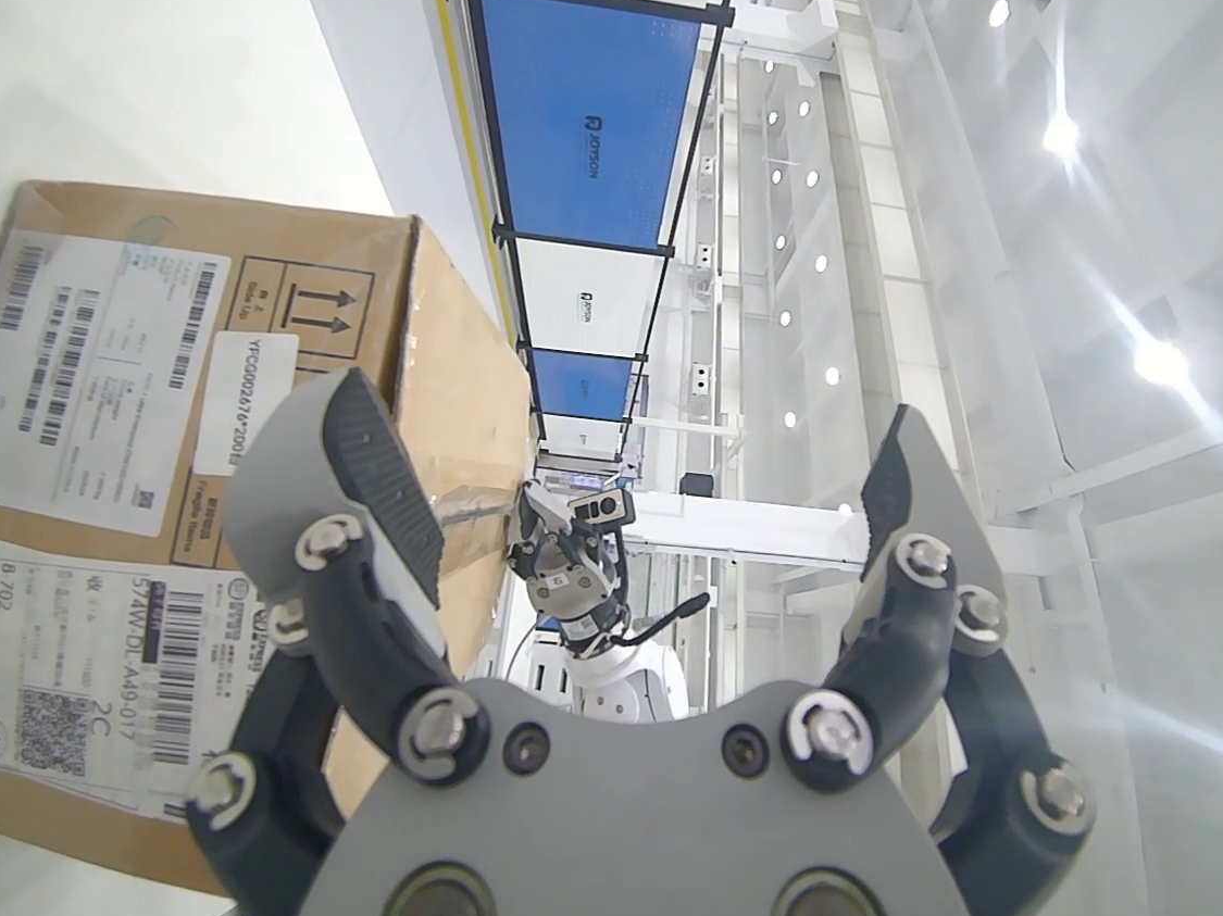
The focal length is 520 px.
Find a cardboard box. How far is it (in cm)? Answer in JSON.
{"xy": [98, 636], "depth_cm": 15.7}
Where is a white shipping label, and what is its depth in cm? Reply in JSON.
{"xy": [70, 421], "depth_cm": 16.8}
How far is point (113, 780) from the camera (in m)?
0.15
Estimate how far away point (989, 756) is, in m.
0.07
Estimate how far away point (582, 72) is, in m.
2.26
